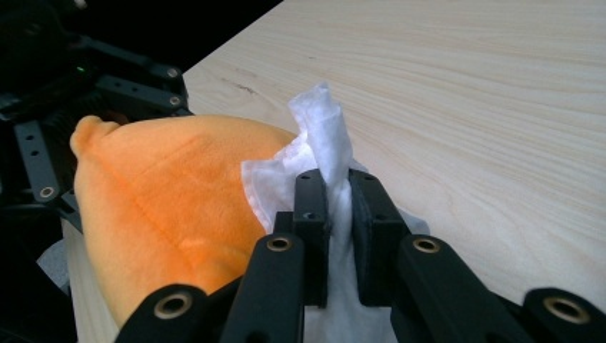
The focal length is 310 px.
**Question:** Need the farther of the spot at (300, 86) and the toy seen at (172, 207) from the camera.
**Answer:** the spot at (300, 86)

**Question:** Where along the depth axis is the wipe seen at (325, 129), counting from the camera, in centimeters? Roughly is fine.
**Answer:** approximately 11 centimeters

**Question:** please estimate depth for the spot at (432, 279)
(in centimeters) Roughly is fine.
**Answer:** approximately 6 centimeters

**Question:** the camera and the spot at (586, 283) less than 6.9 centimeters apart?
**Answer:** no

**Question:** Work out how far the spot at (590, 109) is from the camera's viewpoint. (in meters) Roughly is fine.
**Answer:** approximately 0.20 meters

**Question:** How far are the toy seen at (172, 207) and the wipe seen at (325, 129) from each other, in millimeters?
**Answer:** approximately 59 millimeters

